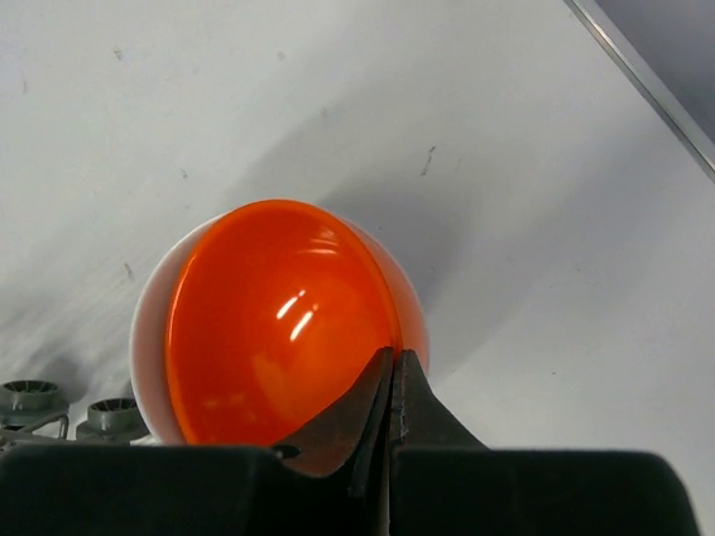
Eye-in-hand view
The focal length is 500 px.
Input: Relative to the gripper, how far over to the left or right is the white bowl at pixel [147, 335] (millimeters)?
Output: left: 101
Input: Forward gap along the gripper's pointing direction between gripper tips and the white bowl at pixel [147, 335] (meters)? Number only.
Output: 0.032
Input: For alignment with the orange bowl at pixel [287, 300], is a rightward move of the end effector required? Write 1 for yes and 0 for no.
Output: 0
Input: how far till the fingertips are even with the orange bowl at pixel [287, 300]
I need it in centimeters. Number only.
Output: 5.0
